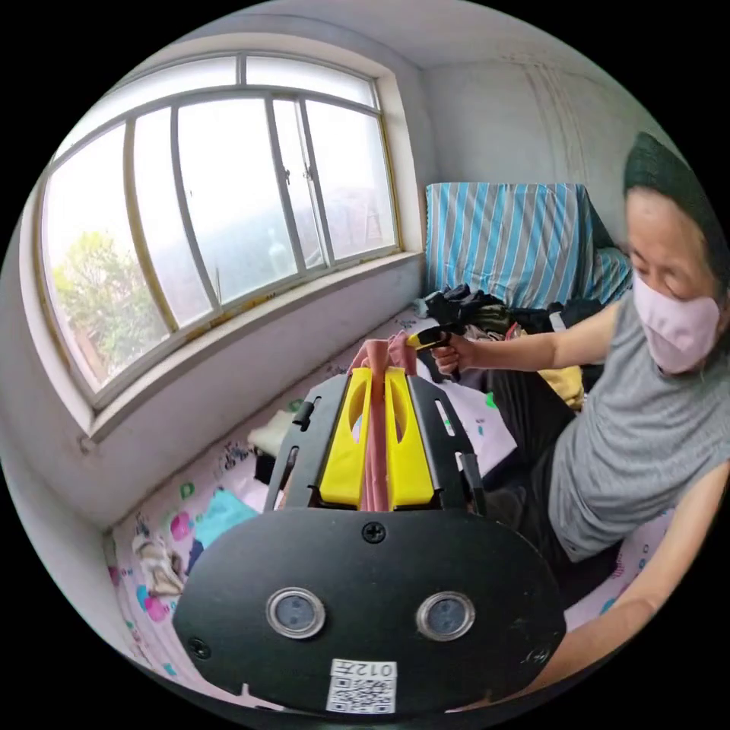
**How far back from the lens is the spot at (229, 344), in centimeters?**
approximately 95.4 cm

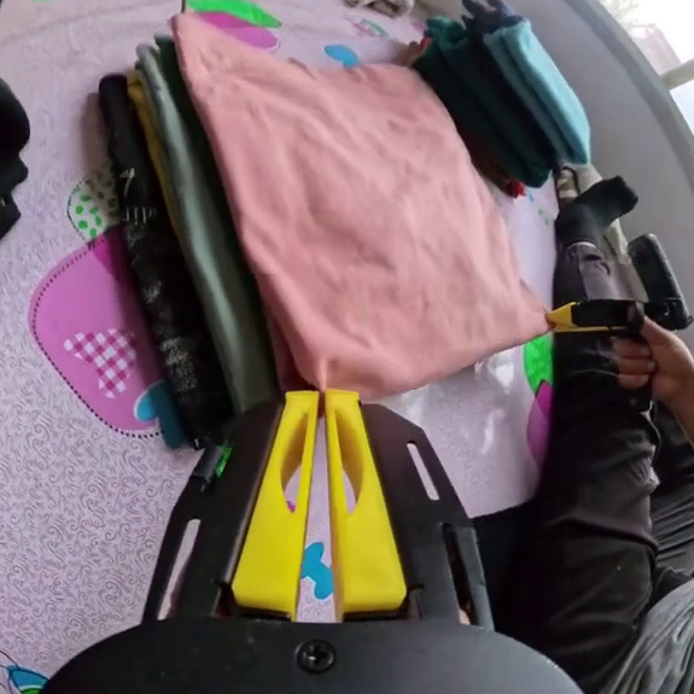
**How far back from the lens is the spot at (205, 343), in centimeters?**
approximately 23.3 cm

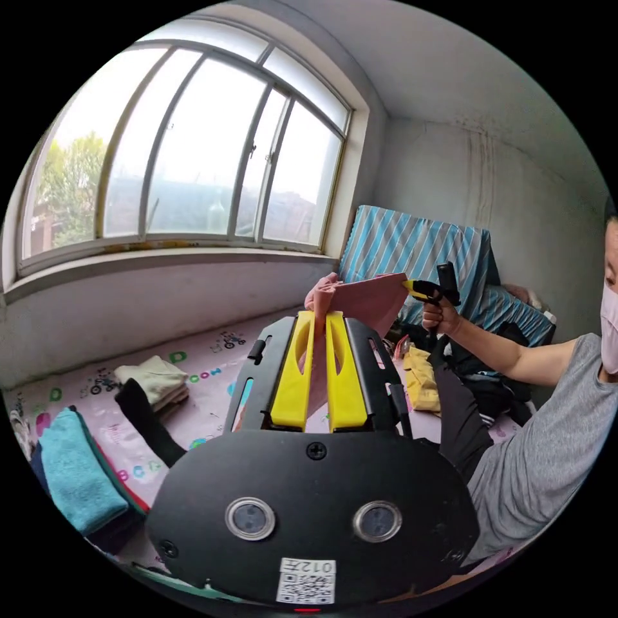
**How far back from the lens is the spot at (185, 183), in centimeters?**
approximately 80.7 cm

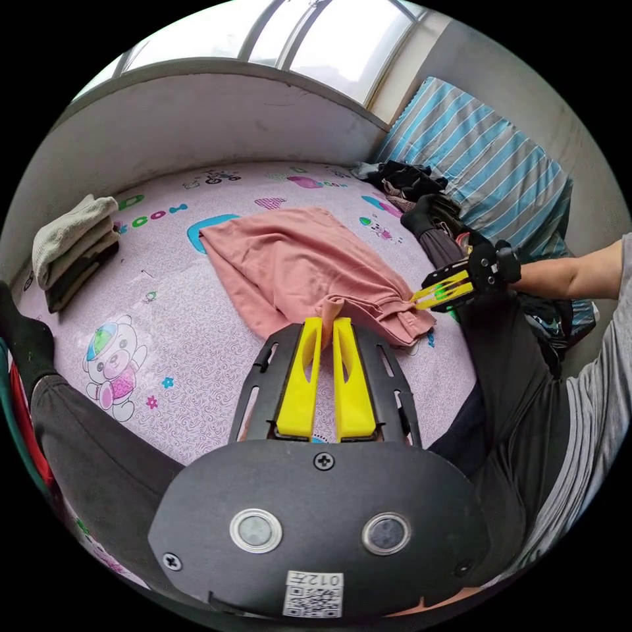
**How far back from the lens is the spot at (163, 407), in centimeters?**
approximately 18.9 cm

